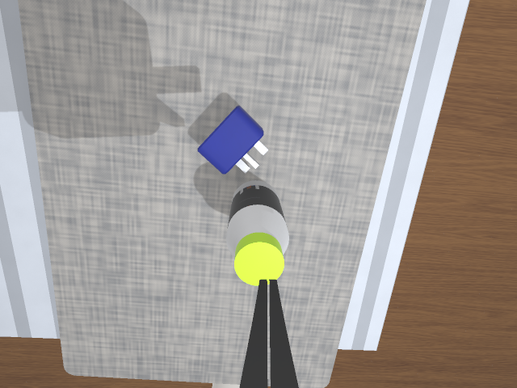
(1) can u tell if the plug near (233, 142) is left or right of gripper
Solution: Left
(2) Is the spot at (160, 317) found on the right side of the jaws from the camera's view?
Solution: No
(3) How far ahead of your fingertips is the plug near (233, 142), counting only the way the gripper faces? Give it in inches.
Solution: 5 inches
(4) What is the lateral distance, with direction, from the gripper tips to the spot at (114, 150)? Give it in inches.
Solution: Left 5 inches
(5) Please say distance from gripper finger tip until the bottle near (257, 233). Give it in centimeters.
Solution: 7 centimeters
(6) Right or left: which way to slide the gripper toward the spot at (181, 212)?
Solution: Left
